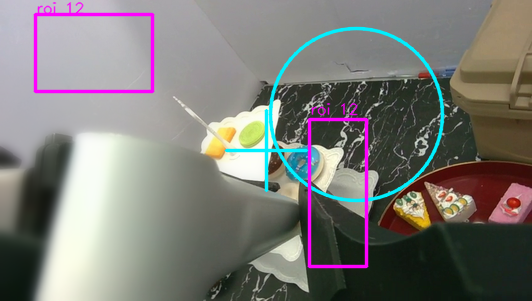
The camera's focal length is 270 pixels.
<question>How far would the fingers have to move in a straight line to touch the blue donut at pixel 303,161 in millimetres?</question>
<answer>306 millimeters.</answer>
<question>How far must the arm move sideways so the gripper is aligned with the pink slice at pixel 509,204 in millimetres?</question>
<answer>Right 329 millimeters.</answer>
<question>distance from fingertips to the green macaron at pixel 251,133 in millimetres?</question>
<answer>249 millimeters.</answer>
